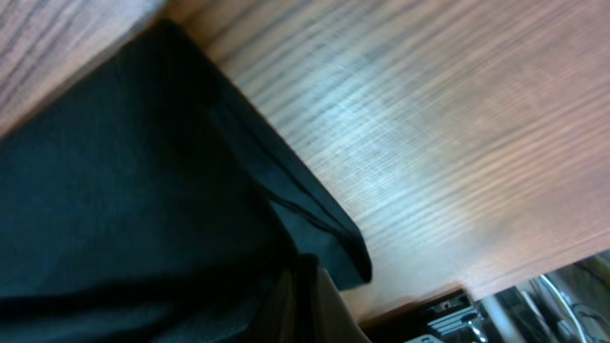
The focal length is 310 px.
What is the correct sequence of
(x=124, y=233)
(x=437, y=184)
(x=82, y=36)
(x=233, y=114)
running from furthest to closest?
(x=437, y=184) → (x=124, y=233) → (x=233, y=114) → (x=82, y=36)

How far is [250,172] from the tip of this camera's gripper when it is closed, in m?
0.076

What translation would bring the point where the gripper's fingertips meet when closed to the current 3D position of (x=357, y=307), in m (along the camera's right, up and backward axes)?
(0.057, -0.104, -0.217)

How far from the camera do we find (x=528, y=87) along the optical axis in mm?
151

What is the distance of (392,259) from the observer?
0.253 meters

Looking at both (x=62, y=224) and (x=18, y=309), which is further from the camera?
(x=18, y=309)

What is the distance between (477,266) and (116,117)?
0.314m

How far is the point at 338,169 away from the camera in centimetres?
16.9

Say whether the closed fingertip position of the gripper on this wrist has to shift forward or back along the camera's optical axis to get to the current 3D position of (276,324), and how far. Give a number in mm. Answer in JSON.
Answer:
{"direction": "back", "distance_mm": 36}

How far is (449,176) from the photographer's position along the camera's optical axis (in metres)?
0.189

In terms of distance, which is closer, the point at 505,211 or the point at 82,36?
the point at 82,36

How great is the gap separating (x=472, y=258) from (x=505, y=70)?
19.4 cm

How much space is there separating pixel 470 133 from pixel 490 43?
51 mm

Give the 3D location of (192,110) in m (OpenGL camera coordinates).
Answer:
(-0.046, 0.025, -0.129)

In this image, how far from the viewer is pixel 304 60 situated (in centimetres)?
12.3

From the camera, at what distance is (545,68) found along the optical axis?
0.474 feet

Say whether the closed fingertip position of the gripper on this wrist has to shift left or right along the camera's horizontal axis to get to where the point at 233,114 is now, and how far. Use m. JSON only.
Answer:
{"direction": "left", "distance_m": 0.029}

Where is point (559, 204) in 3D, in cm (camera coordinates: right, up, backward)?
(19.8, -2.6, -23.6)

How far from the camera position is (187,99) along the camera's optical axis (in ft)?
0.409

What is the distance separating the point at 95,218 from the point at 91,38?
9.2 centimetres

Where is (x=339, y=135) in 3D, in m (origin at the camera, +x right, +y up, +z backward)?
(0.018, 0.017, -0.152)

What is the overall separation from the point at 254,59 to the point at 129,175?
0.264 ft

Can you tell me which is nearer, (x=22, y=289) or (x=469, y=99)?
(x=469, y=99)

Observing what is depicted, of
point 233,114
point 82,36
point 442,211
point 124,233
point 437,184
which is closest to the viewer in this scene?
point 82,36

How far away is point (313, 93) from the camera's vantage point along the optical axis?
5.27 inches

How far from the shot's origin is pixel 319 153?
0.159m

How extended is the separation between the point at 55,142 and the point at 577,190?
32.1cm
